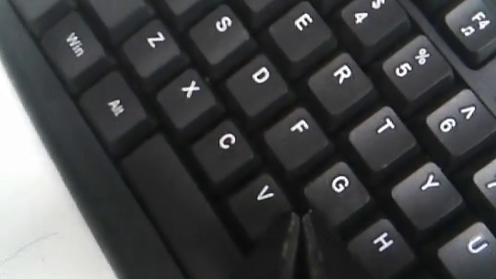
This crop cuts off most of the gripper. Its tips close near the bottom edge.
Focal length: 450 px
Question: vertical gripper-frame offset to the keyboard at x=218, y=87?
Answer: 1.7 in up

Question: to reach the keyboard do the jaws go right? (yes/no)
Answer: no

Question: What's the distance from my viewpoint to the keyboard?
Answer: 5.3 in

